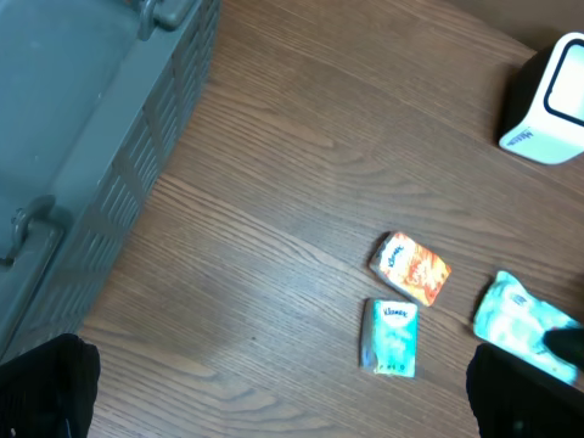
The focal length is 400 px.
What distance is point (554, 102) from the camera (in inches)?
17.57

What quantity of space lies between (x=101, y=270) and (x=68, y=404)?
27.8 centimetres

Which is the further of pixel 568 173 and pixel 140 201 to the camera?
pixel 568 173

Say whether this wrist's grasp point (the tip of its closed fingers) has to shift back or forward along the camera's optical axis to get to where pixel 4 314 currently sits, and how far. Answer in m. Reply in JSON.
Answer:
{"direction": "forward", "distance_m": 0.065}

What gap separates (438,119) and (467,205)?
0.364 feet

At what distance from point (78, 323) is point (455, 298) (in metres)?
0.399

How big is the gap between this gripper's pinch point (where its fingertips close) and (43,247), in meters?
0.130

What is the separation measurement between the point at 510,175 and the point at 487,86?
0.119m

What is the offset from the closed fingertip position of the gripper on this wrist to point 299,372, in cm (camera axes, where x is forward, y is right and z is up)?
(32.0, 1.2, -12.8)

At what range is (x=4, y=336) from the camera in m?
0.160

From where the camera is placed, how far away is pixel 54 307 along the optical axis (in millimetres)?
240

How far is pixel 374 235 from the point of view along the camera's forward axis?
0.454 m

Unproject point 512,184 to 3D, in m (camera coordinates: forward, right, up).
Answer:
(0.499, 0.275, 0.043)

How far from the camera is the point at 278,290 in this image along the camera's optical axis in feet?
1.391

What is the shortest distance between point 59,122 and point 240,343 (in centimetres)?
28.9

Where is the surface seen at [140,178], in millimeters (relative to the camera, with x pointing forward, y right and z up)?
(314, -122, 33)

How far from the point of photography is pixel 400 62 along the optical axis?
498 millimetres

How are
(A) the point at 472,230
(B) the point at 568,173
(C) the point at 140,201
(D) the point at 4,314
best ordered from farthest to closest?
(B) the point at 568,173 > (A) the point at 472,230 > (C) the point at 140,201 > (D) the point at 4,314

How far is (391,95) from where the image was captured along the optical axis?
48.7cm

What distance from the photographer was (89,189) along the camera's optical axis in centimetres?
19.3

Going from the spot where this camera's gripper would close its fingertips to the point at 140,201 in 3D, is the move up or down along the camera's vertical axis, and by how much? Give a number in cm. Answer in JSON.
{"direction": "up", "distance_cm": 5.0}

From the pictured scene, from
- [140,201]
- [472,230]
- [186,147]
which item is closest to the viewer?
[140,201]

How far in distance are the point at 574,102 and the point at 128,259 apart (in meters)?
0.517

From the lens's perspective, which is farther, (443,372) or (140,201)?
(443,372)

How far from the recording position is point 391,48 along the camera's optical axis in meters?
0.498

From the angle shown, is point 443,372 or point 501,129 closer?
point 443,372

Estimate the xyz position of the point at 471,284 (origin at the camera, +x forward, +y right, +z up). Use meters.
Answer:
(0.467, 0.210, -0.076)
